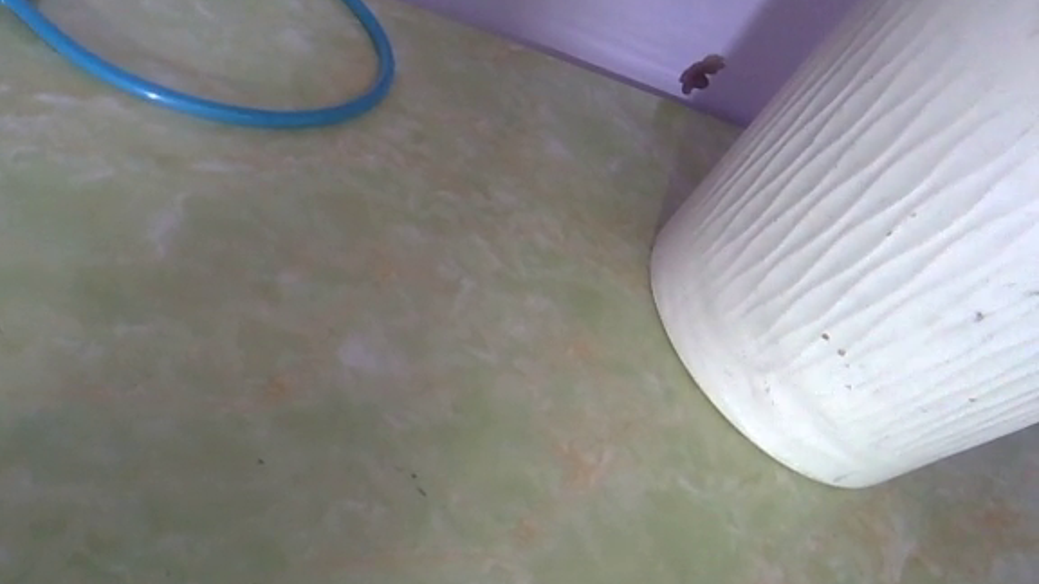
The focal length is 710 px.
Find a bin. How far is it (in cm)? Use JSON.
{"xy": [875, 260], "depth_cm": 30.7}
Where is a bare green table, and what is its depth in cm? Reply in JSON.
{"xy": [424, 478], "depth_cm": 29.8}
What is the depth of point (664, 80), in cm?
62.0
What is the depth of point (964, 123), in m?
0.265
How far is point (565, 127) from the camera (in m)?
0.507
